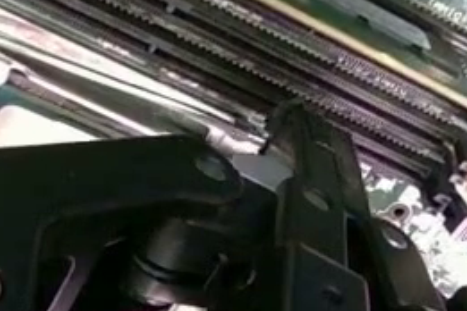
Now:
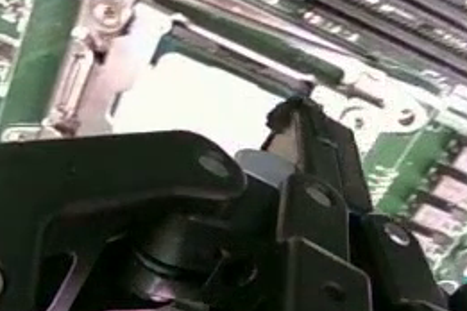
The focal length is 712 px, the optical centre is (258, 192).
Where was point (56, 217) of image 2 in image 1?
on the gripper
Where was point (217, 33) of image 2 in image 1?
[60, 85]
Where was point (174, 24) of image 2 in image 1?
[13, 73]
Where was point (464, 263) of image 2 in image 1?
out of view
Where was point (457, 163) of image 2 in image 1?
hidden
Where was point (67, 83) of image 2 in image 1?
out of view
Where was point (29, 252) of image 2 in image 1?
on the gripper
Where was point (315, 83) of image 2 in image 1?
hidden
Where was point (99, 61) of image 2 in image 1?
out of view
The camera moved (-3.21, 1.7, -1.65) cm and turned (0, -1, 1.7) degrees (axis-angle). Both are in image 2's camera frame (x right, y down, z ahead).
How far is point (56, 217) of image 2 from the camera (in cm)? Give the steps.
Match in image 1: it moves with the camera, so can't triangulate
Estimated depth ~ 8.8 cm
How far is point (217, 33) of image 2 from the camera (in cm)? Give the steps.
Match in image 1: (60, 85)
Lens distortion: small
Without the rotation = (60, 85) rotated by (0, 1, -1.7) degrees = (70, 91)
Shift in x = 70 - 217 = -147 px
Pixels from centre = 70 - 258 = -188 px
Depth = (focal length * move right - pixels from centre * move ahead) / shift = (712 * (-3.21) - (-188) * (-1.65)) / (-147) = (-2285.52 - 310.2) / (-147) = -2595.72 / (-147) = 17.7 cm
